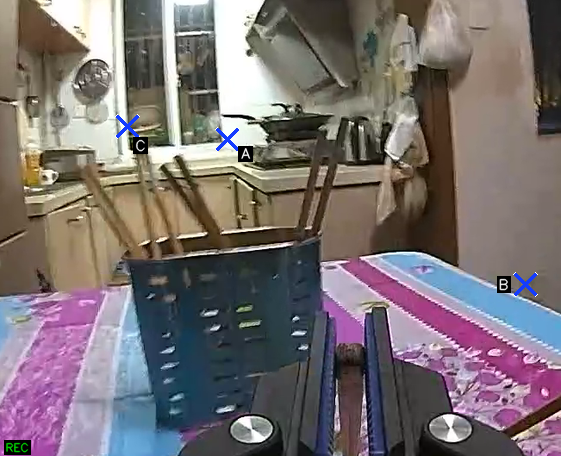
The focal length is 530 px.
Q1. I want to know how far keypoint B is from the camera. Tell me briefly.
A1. Maybe 1.78 m.

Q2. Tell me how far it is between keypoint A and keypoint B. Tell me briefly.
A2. 2.53 m or so.

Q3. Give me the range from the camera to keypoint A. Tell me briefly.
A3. Depth: 3.79 m.

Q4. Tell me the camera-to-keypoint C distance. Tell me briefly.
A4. Somewhere near 3.67 m.

